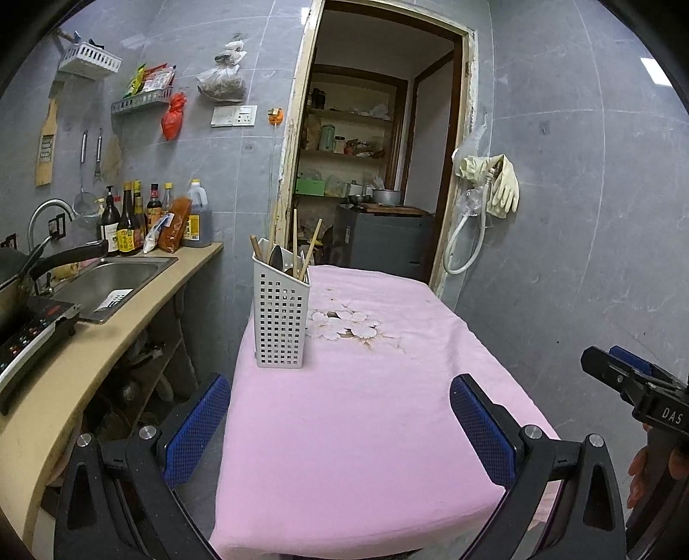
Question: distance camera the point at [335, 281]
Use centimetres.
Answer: Somewhere near 69.4 centimetres.

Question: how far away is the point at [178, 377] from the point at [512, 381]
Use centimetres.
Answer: Just about 129.0 centimetres.

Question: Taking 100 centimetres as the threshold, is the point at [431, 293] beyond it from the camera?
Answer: no

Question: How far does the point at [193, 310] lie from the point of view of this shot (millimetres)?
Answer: It's about 1047 millimetres away.

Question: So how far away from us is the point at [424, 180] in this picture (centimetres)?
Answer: Close to 163.3 centimetres.

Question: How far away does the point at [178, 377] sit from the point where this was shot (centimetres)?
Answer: About 105.8 centimetres.

